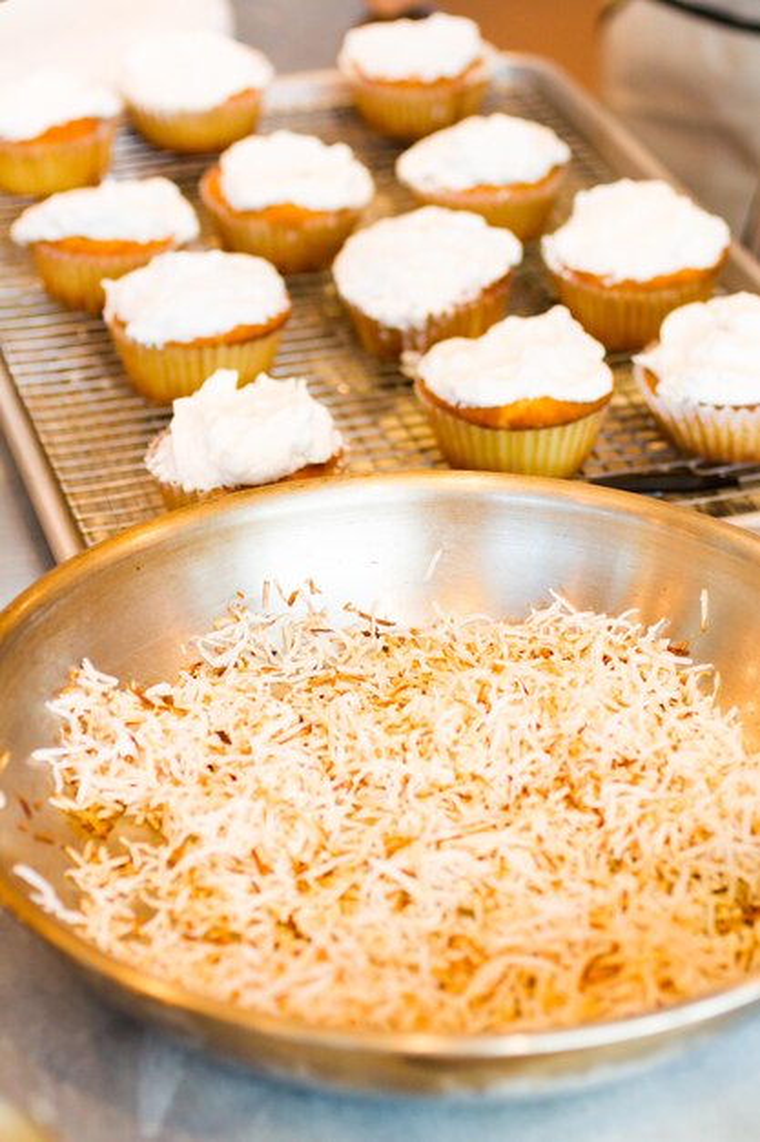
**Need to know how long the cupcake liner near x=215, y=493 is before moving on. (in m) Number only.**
0.066

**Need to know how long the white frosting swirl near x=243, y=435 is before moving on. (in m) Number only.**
0.066

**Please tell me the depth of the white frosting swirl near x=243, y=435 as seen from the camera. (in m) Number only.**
0.838

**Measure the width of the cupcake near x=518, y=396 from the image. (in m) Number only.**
0.071

